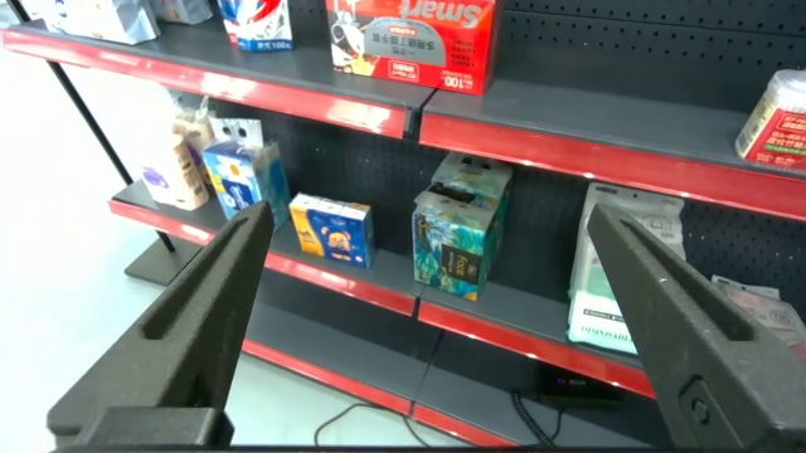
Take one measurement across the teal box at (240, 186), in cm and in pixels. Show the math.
Real span ≈ 15.0 cm
Opposite edges: (216, 193), (284, 176)
Span in pixels = sqrt((284 - 216)^2 + (193 - 176)^2) = 70 px
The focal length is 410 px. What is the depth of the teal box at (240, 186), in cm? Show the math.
Depth = focal length * real span / span in pixels = 410 * 15.0 / 70 = 87.9 cm
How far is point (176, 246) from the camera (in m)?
1.44
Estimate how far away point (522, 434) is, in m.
0.96
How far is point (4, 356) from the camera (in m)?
1.16
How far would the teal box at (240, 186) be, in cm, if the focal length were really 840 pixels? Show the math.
Depth = focal length * real span / span in pixels = 840 * 15.0 / 70 = 180.0 cm
